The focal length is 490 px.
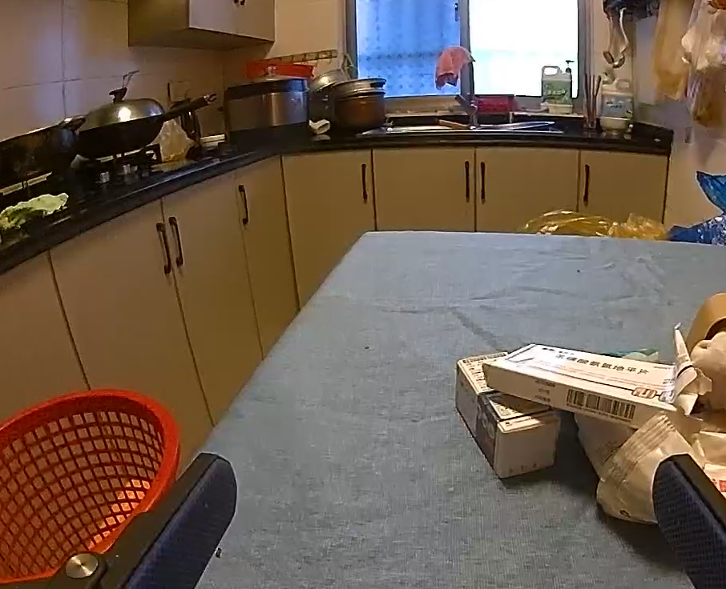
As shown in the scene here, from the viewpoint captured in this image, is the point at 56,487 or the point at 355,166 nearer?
the point at 56,487

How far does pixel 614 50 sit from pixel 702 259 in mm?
1662

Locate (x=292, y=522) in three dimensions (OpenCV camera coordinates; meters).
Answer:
(-0.040, 0.117, 0.236)

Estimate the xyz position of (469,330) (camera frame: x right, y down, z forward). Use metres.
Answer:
(0.093, 0.031, 0.423)

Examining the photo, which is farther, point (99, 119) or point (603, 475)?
point (99, 119)

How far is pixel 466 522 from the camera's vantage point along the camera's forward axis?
8.91 inches

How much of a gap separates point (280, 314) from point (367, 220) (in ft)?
1.63

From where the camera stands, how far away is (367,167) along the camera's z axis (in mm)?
1767

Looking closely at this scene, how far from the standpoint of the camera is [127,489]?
36.3cm

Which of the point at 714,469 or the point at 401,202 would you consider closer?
the point at 714,469

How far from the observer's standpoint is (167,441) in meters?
0.29

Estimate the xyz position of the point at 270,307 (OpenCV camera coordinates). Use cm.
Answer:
(-34.7, 4.7, 181.9)

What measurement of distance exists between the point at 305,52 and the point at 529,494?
2369 millimetres

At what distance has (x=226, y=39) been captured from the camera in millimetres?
1915

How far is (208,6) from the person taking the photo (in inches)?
62.62

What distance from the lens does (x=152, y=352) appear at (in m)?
1.14

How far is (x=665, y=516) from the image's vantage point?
8.9 cm

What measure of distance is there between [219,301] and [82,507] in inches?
44.59

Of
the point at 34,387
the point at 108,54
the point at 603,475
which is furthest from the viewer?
the point at 108,54

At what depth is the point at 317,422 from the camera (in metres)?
0.32

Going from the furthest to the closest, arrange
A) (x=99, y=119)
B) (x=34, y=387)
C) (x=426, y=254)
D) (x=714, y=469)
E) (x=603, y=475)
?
(x=99, y=119), (x=34, y=387), (x=426, y=254), (x=603, y=475), (x=714, y=469)

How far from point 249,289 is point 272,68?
893 millimetres

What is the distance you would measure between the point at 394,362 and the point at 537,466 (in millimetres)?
156
